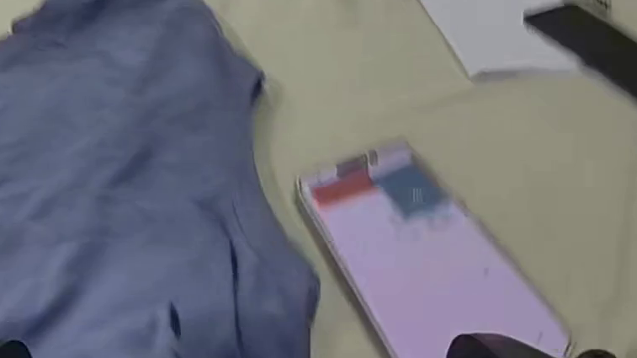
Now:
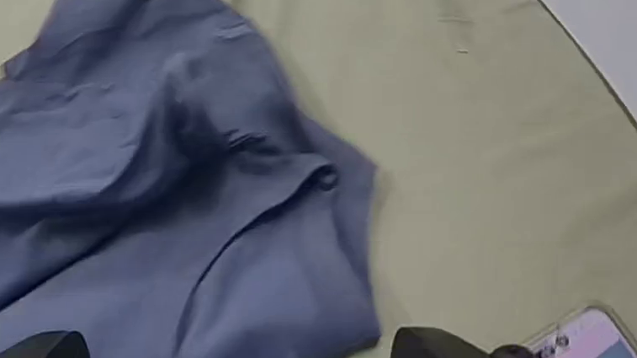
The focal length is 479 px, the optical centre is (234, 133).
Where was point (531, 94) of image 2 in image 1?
[387, 46]
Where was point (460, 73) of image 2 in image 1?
[340, 34]
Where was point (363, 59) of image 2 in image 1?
[275, 25]
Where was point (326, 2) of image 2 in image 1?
out of view
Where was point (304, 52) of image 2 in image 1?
[235, 21]
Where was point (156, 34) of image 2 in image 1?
[131, 7]
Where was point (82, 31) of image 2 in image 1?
[74, 2]
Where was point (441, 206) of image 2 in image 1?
[309, 102]
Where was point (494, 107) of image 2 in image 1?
[358, 52]
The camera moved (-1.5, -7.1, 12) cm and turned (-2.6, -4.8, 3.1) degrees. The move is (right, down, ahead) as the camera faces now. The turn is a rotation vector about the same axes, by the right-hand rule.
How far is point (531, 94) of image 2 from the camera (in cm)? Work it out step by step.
Match in image 1: (387, 46)
Lens distortion: too large to triangulate
Depth ≈ 22.9 cm
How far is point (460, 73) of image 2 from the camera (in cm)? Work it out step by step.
Match in image 1: (340, 34)
Lens distortion: too large to triangulate
Depth ≈ 25.7 cm
